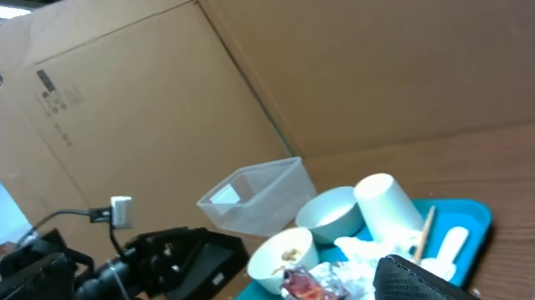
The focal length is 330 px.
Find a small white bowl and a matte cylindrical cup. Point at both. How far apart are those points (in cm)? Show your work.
Small white bowl: pixel (293, 238), depth ≈ 56.2 cm
Matte cylindrical cup: pixel (393, 219), depth ≈ 43.4 cm
Gap in the image plane ≈ 12.2 cm
Depth gap = 56.2 - 43.4 = 12.8 cm
Total distance = √(gap in the image plane² + depth gap²) = √(12.2² + 12.8²) = 17.7 cm
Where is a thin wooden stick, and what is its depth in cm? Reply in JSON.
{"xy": [431, 212], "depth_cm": 44.3}
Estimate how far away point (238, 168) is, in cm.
107.2
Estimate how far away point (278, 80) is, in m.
0.956
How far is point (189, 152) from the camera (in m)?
1.004
